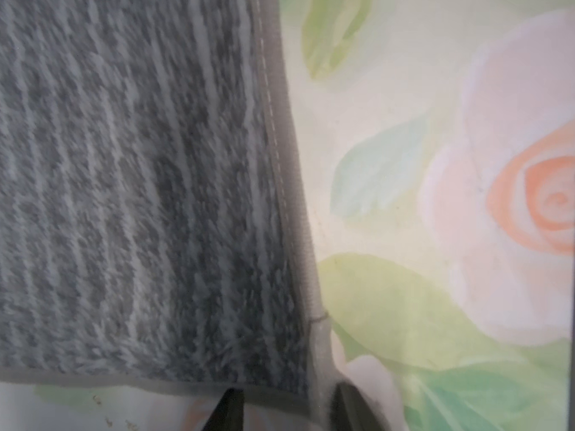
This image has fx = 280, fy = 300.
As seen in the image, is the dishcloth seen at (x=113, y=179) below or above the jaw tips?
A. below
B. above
B

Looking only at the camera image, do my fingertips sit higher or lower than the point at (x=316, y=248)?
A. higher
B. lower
B

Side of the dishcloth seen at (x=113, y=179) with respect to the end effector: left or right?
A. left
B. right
A

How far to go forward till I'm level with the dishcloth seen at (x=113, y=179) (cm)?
2.5 cm

